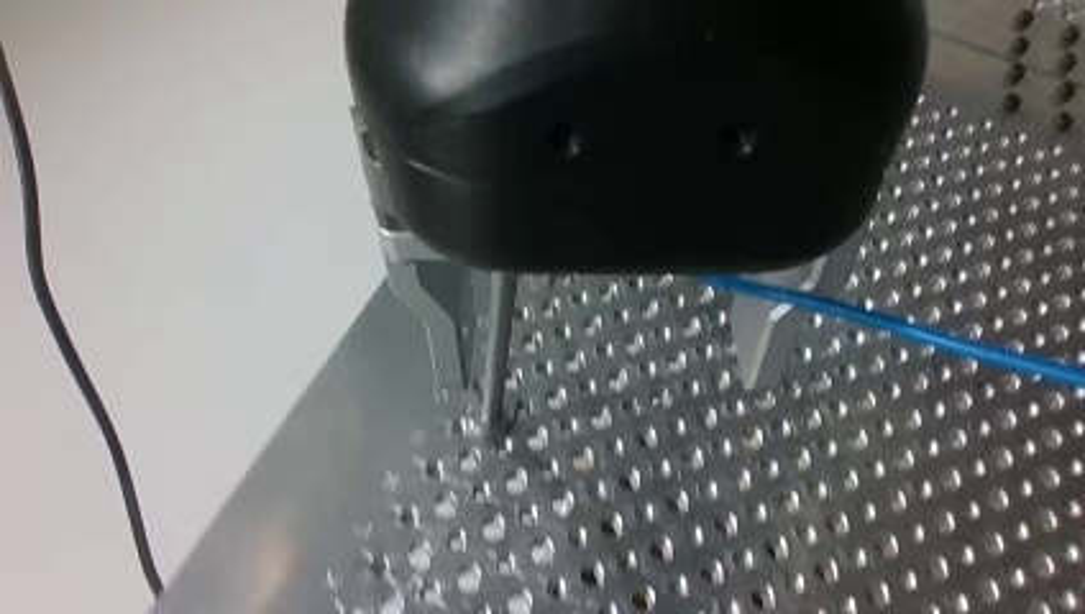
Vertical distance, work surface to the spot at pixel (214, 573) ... 0.000m.
